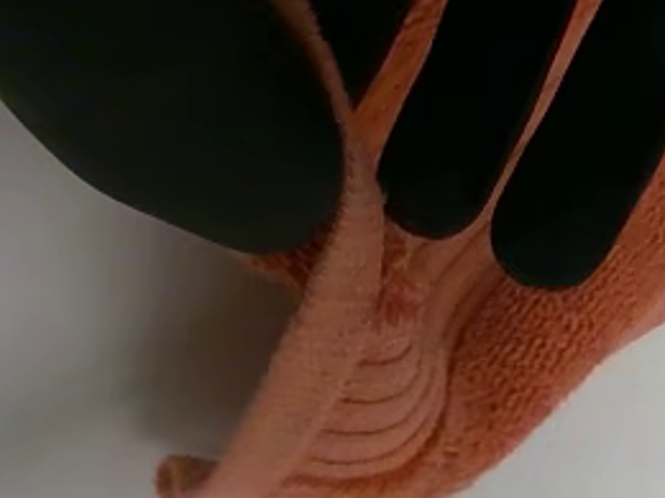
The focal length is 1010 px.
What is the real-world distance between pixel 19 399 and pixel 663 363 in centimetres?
14.5

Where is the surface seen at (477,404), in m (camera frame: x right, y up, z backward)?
(0.030, -0.033, -0.207)

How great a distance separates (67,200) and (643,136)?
0.100 metres

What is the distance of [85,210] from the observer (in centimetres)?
18.2

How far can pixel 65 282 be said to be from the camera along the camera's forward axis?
0.180 meters

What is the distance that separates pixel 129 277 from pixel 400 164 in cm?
6.5

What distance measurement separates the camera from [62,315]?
7.06 inches

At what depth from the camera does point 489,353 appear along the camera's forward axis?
0.209 m

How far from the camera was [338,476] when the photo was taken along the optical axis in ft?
0.619

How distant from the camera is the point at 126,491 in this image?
0.600ft

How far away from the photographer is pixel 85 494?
7.06 inches

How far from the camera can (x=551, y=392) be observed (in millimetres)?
215

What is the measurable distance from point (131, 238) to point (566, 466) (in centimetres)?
10.8

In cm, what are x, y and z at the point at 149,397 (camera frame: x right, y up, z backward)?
(-3.3, -2.7, -18.5)

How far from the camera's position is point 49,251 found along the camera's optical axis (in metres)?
0.179

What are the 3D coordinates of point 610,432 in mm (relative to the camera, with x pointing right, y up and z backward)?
(64, -43, -226)
